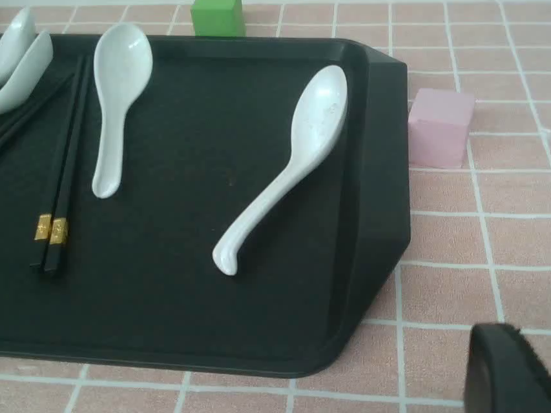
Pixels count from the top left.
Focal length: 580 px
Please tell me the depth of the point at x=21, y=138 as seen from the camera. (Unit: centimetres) 42.4 cm.
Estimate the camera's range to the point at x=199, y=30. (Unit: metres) 0.506 m.
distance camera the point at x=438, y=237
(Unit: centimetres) 33.7 cm.
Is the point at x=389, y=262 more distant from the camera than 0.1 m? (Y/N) Y.
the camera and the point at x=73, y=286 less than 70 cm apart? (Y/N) Y.
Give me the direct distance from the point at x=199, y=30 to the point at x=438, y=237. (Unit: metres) 0.286 m.
